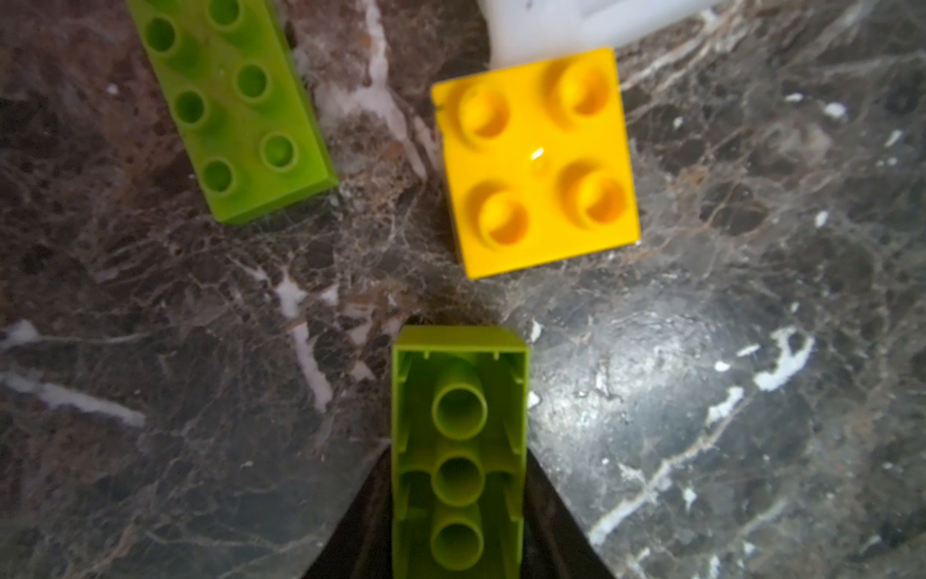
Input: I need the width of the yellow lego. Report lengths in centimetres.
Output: 3.1 cm
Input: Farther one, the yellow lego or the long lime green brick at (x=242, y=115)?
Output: the long lime green brick
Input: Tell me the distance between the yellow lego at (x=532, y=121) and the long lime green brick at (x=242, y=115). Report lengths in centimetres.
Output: 7.3 cm
